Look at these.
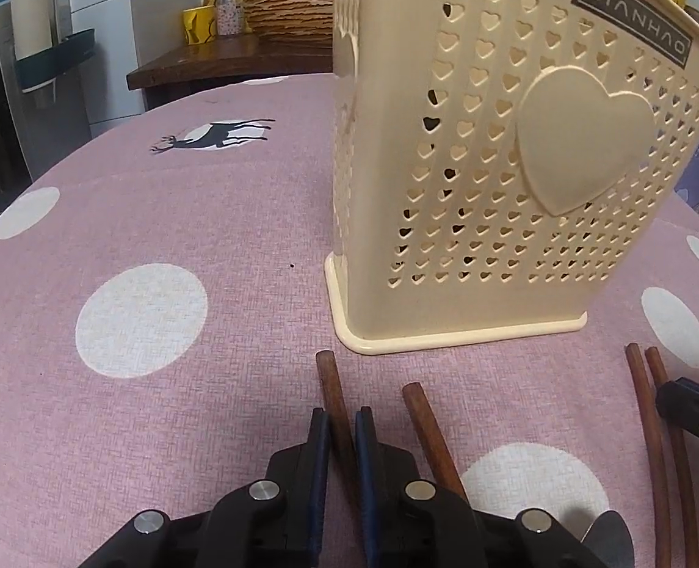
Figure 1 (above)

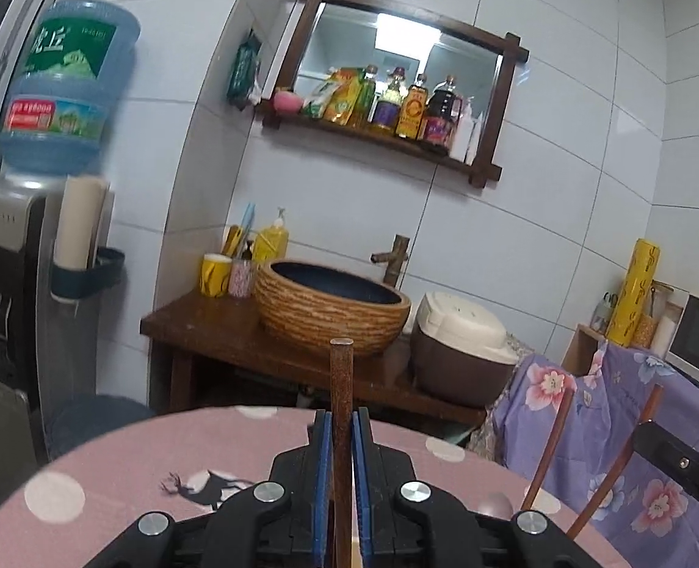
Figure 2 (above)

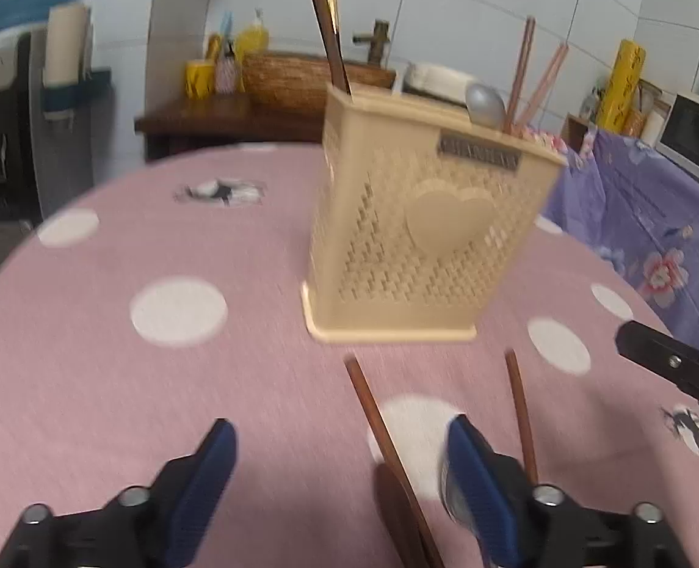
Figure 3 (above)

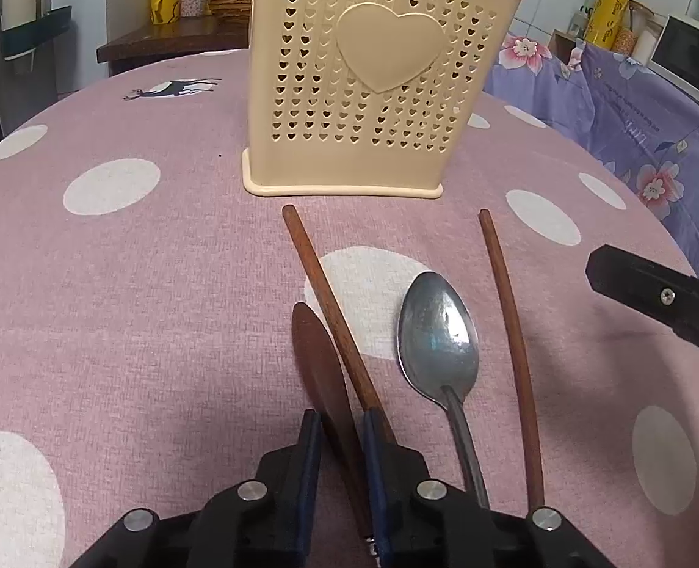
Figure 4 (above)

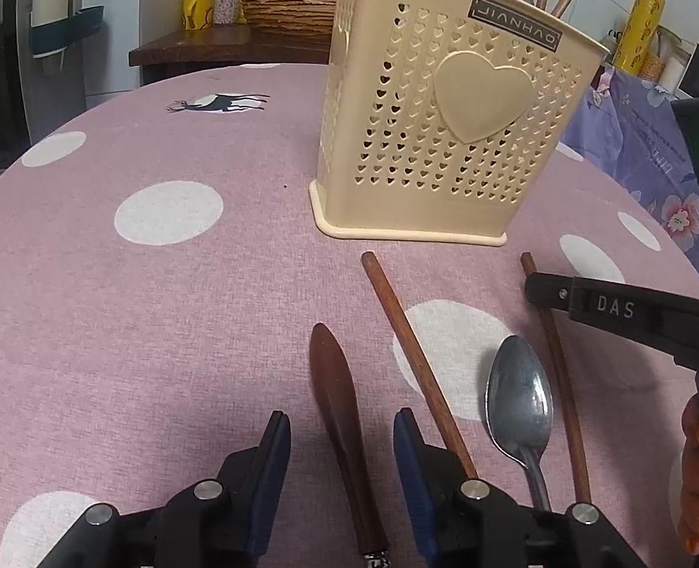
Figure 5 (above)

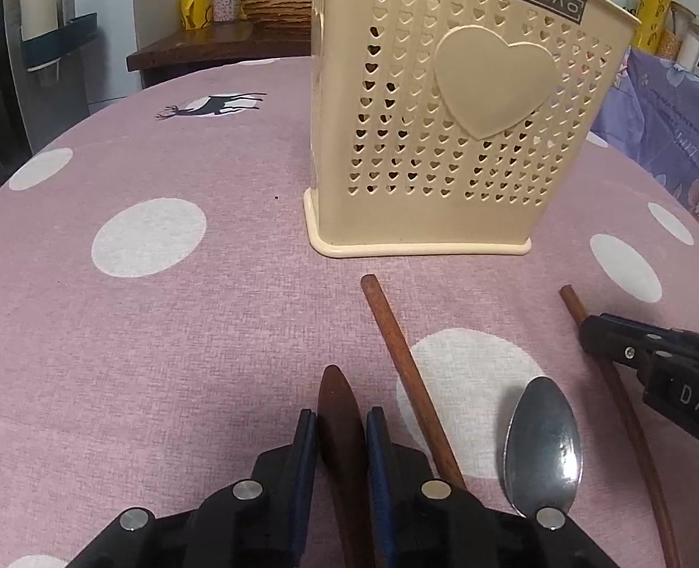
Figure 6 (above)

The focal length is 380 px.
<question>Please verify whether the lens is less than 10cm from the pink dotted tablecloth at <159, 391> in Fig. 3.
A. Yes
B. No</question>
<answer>B. No</answer>
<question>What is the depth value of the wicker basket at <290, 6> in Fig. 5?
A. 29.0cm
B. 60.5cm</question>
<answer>B. 60.5cm</answer>
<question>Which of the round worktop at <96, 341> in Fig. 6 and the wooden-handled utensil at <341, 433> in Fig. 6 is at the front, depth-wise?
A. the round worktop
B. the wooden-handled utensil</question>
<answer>B. the wooden-handled utensil</answer>
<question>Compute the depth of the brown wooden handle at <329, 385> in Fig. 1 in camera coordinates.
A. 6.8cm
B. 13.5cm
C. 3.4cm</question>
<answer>B. 13.5cm</answer>
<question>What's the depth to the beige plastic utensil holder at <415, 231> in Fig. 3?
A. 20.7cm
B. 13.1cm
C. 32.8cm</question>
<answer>A. 20.7cm</answer>
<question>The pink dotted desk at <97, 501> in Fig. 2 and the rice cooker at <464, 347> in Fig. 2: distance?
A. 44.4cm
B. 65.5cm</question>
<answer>B. 65.5cm</answer>
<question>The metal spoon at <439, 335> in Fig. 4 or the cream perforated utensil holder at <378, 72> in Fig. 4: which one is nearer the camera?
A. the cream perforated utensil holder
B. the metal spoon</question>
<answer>B. the metal spoon</answer>
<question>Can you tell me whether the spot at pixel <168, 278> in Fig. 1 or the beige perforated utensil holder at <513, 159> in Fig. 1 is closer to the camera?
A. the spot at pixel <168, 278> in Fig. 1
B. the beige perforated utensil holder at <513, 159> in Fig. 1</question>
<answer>B. the beige perforated utensil holder at <513, 159> in Fig. 1</answer>
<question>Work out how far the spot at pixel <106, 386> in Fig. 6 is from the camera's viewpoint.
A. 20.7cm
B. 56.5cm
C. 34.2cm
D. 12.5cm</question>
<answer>D. 12.5cm</answer>
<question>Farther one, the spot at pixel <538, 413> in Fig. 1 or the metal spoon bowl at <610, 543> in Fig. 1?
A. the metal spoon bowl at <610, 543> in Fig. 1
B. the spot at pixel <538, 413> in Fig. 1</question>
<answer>B. the spot at pixel <538, 413> in Fig. 1</answer>
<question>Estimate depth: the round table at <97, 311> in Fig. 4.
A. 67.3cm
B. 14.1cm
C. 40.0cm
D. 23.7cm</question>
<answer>B. 14.1cm</answer>
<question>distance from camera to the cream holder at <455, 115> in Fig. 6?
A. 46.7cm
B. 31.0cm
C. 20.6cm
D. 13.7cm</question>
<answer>D. 13.7cm</answer>
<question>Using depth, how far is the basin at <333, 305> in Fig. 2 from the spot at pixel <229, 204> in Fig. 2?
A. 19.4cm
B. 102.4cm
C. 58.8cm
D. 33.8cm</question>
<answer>C. 58.8cm</answer>
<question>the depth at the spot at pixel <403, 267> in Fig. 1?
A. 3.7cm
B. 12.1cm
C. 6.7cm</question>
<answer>B. 12.1cm</answer>
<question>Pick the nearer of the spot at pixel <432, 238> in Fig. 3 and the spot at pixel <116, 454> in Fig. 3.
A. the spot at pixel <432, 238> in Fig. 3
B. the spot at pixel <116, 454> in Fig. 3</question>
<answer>B. the spot at pixel <116, 454> in Fig. 3</answer>
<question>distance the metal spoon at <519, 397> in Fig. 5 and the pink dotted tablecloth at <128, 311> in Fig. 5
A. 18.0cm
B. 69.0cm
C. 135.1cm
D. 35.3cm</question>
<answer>A. 18.0cm</answer>
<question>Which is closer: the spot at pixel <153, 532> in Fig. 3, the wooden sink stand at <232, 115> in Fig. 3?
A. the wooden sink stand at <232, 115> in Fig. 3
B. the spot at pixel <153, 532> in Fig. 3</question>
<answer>B. the spot at pixel <153, 532> in Fig. 3</answer>
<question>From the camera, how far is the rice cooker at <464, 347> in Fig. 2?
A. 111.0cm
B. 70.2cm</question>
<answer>B. 70.2cm</answer>
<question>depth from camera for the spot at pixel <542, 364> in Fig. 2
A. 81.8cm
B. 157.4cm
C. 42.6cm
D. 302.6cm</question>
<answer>A. 81.8cm</answer>
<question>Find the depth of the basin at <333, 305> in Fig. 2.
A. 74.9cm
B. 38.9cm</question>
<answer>A. 74.9cm</answer>
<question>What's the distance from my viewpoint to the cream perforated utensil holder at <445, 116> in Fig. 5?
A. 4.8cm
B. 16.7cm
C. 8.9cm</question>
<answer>B. 16.7cm</answer>
